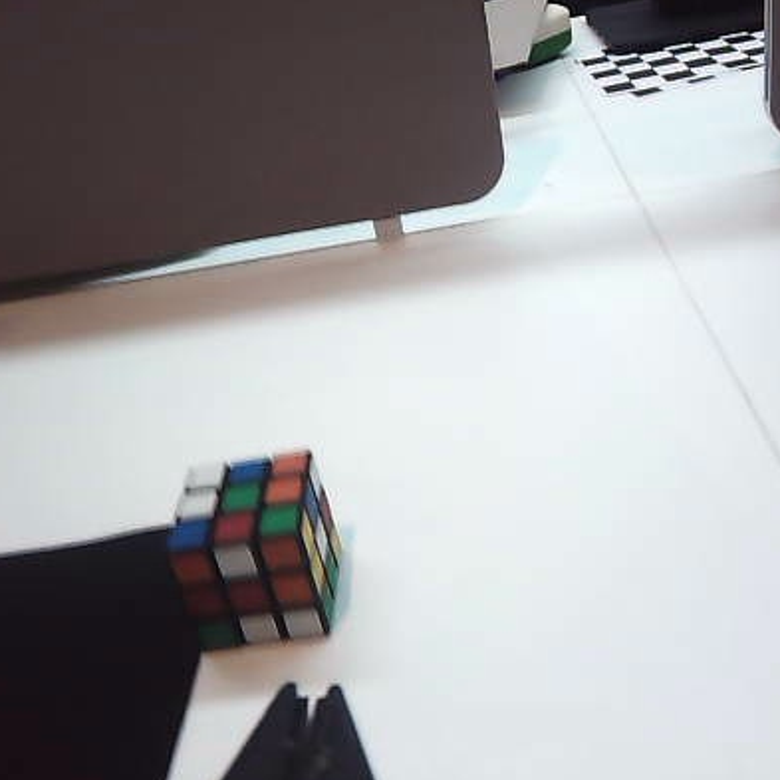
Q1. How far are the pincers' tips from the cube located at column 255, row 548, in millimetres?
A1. 269 millimeters.

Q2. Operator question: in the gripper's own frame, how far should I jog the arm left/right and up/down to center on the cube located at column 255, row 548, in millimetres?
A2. Left: 53 millimeters and down: 164 millimeters.

